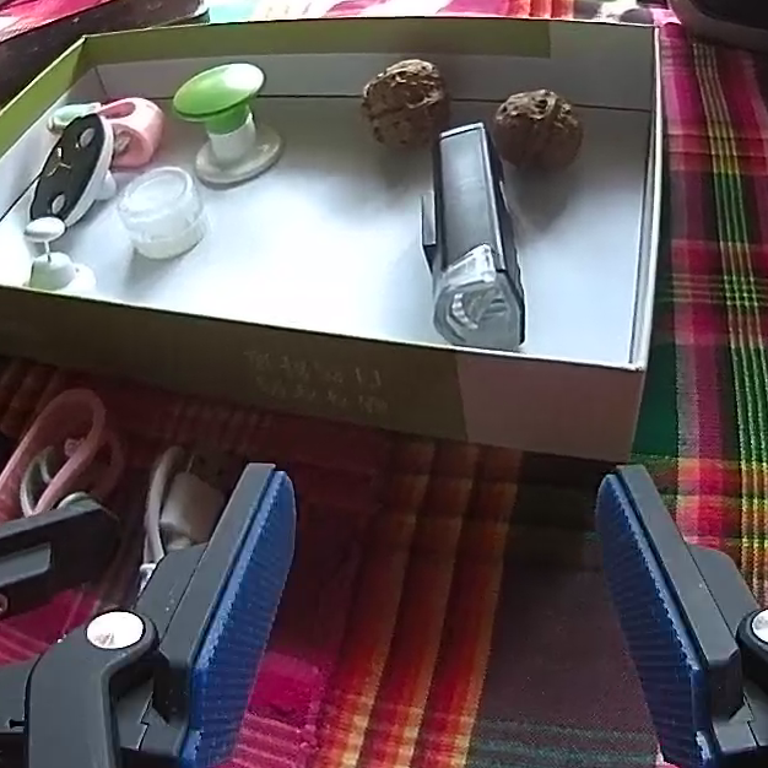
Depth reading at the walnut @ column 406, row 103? Around 240 mm
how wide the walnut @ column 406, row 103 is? Around 28 mm
